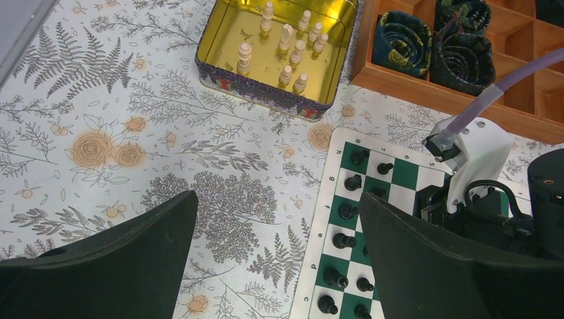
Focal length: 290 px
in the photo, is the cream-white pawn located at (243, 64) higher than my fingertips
yes
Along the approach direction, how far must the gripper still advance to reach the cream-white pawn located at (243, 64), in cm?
24.7 cm
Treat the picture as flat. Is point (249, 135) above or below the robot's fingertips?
above
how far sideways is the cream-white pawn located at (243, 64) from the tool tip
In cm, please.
left: 4.9 cm
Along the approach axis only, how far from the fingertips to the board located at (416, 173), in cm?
15.9 cm
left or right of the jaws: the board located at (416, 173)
right
